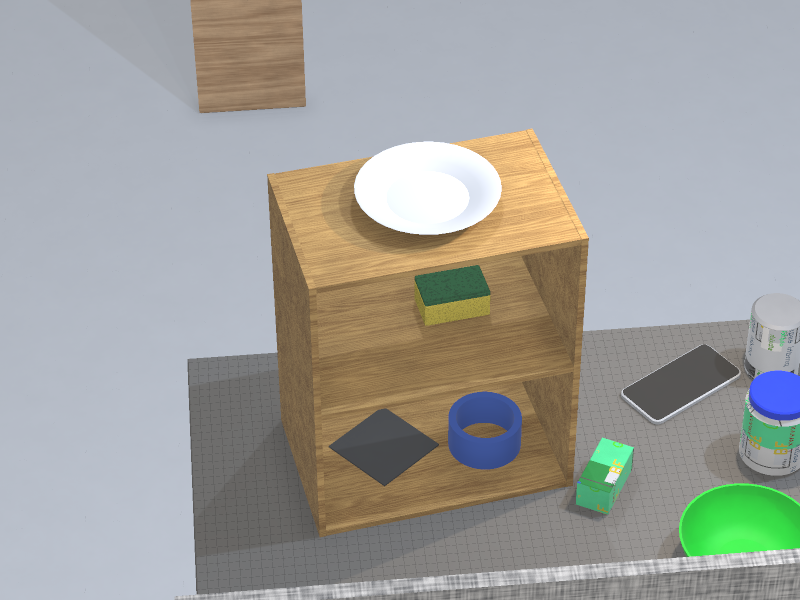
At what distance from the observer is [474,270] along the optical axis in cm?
287.5

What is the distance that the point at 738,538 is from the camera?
9.412 ft

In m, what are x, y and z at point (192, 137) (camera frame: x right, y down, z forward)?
(-0.452, -0.354, 4.954)

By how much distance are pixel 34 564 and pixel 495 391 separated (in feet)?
4.249

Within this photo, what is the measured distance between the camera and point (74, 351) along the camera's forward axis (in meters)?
4.450

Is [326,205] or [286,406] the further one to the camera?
[286,406]

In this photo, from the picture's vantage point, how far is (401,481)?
9.645ft

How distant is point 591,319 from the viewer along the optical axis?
4510mm

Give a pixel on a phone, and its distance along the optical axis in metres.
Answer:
(680,384), 3.071 metres

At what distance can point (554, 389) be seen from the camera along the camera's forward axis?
291.2 centimetres

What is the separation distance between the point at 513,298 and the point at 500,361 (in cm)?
11.8

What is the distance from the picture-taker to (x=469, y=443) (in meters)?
2.930

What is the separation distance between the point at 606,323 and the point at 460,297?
1.697 meters

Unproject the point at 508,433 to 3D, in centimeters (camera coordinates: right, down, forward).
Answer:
(14.0, 17.2, 293.6)

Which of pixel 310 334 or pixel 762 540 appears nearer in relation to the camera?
pixel 310 334

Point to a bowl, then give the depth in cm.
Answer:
(739, 521), 288.0 cm

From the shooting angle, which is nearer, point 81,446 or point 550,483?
point 550,483

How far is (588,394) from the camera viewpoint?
306.9cm

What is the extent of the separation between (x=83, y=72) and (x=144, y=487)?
1.308 meters
